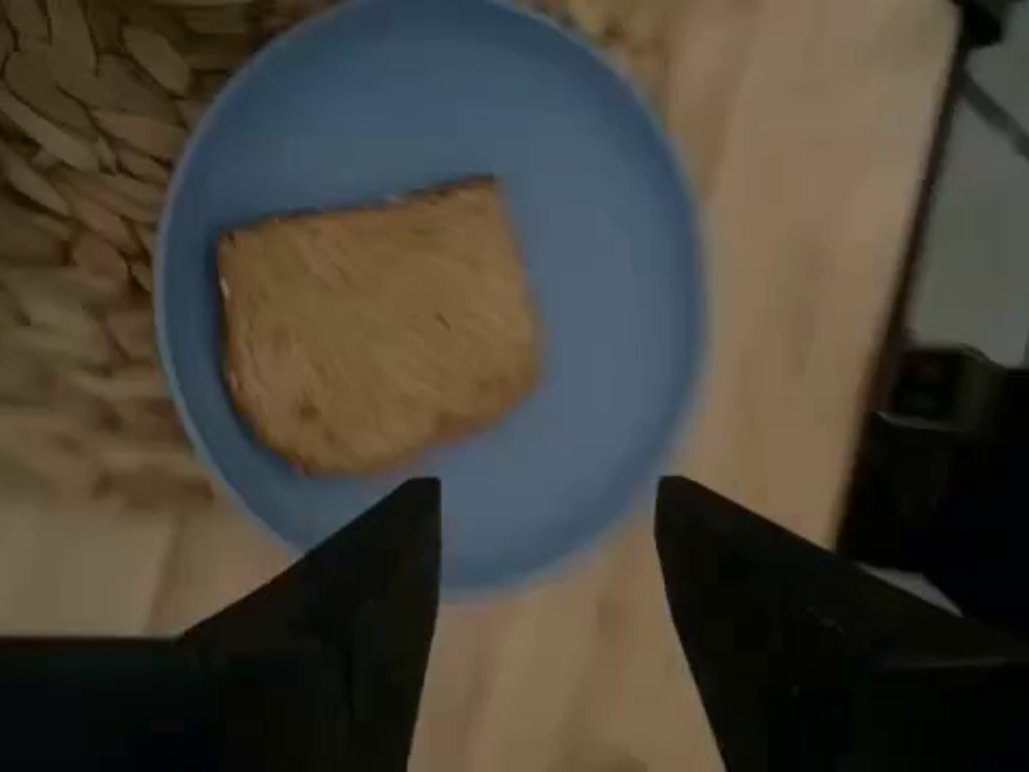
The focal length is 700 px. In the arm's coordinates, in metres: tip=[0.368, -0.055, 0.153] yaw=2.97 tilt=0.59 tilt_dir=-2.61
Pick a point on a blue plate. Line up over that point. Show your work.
Blue plate: at (622, 258)
Spot straight below the gripper: (350, 460)
Error right in the image ~ 0.108 m
Error up in the image ~ 0.075 m
Image right, in the arm's axes = (cos(yaw), sin(yaw)) = (cos(2.97), sin(2.97)) = (-0.985, 0.171)
Image up, in the arm's axes = (-sin(yaw), cos(yaw)) = (-0.171, -0.985)
Move = error right * image right + error up * image up = 0.108 * (-0.985, 0.171) + 0.075 * (-0.171, -0.985) = (-0.119, -0.055) m
Goal = tip + move = (0.368, -0.055) + (-0.119, -0.055) = (0.249, -0.110) m
Distance to move = sqrt((-0.119)**2 + (-0.055)**2) = 0.131 m
Lined up already (within 0.02 m)? 0.131 >= 0.02, so no
